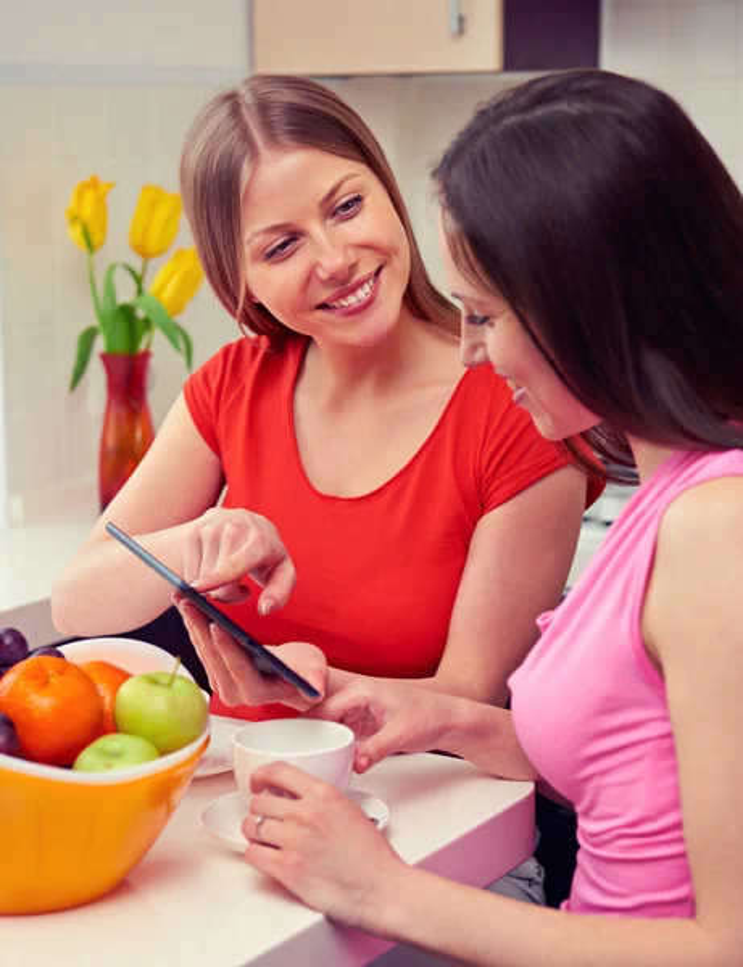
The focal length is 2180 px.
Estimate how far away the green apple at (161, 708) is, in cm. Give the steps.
Endpoints: (113, 713), (209, 713)
Real size ≈ 7.3 cm
Size in pixels = 209 - 113 = 96 px
Depth = focal length × real size / size in pixels = 2180 × 7.3 / 96 = 165.8 cm
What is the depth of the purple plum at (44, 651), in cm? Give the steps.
Endpoints: (29, 654), (63, 655)
Real size ≈ 2.9 cm
Size in pixels = √((63 - 29)² + (655 - 654)²) = 34 px
Depth = focal length × real size / size in pixels = 2180 × 2.9 / 34 = 185.9 cm
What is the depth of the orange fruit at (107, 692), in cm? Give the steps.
Endpoints: (92, 660), (112, 733)
Real size ≈ 6.1 cm
Size in pixels = √((112 - 92)² + (733 - 660)²) = 76 px
Depth = focal length × real size / size in pixels = 2180 × 6.1 / 76 = 175.0 cm
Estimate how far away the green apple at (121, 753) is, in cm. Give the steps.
Endpoints: (72, 766), (158, 752)
Real size ≈ 6.6 cm
Size in pixels = √((158 - 72)² + (766 - 752)²) = 87 px
Depth = focal length × real size / size in pixels = 2180 × 6.6 / 87 = 165.4 cm
